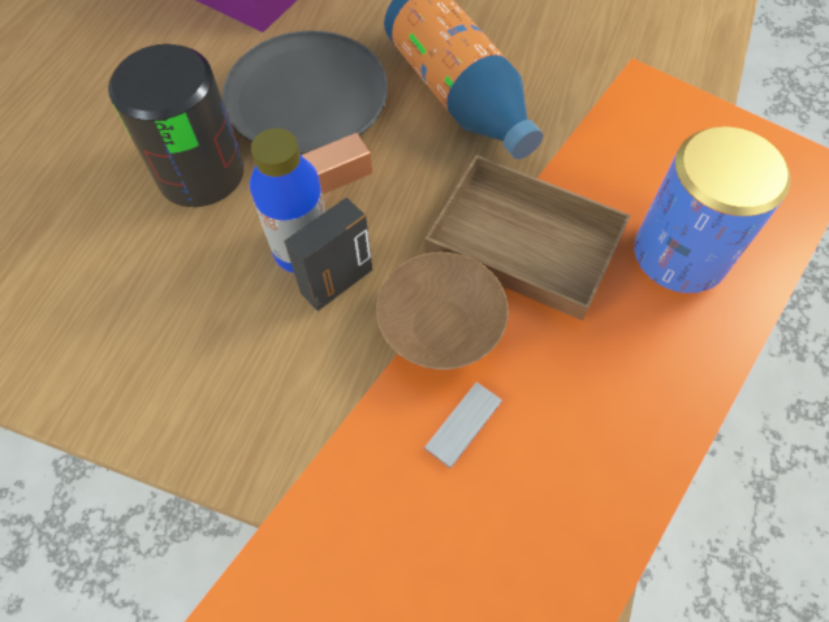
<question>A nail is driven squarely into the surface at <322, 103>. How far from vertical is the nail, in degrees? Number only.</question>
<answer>0</answer>
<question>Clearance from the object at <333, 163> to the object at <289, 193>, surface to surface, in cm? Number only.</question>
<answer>2.4</answer>
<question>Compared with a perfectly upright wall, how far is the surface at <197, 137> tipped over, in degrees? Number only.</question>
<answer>0</answer>
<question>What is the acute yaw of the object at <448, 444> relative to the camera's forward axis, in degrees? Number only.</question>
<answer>39</answer>
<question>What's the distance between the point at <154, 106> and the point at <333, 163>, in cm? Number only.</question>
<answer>14.2</answer>
